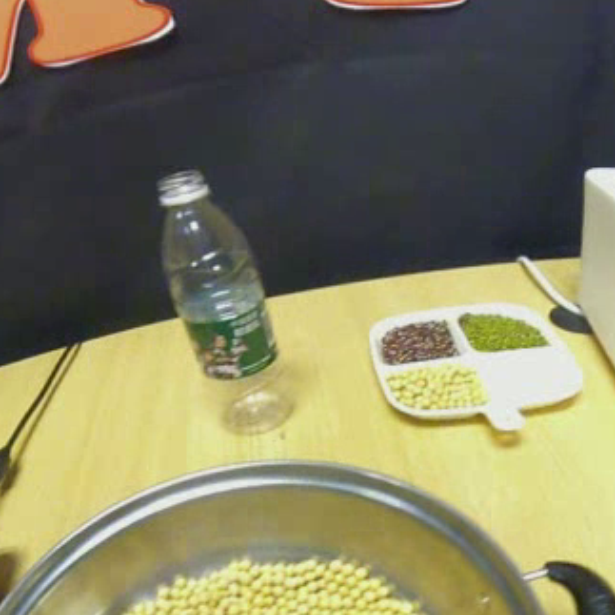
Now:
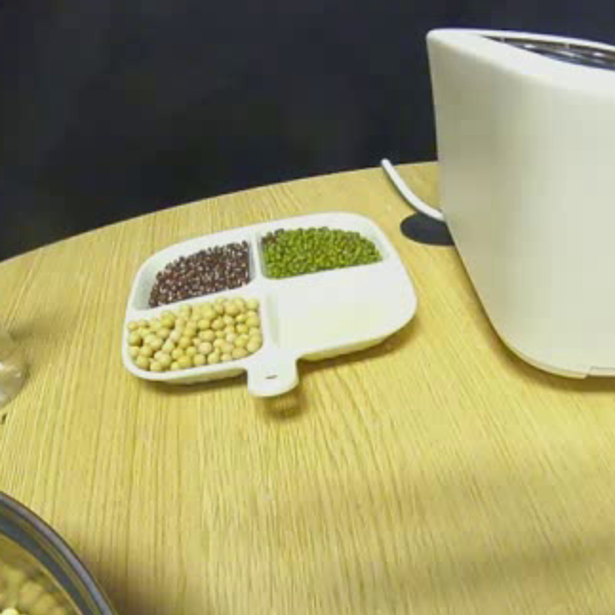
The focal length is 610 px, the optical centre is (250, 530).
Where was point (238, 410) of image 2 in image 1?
[476, 440]
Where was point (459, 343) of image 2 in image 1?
[608, 403]
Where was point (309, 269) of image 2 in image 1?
[502, 347]
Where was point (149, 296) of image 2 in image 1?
[383, 355]
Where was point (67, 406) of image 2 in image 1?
[337, 429]
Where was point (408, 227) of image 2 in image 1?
[555, 317]
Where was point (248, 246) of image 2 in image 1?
[448, 324]
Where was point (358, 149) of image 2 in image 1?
[499, 243]
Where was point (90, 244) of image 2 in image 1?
[298, 305]
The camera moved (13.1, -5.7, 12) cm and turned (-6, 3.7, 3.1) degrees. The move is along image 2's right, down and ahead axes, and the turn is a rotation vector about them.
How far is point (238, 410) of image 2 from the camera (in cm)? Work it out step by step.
In image 1: (476, 440)
Lens distortion: too large to triangulate
Estimated depth ≈ 27.7 cm
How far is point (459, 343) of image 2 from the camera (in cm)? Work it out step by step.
In image 1: (608, 403)
Lens distortion: too large to triangulate
Estimated depth ≈ 27.0 cm
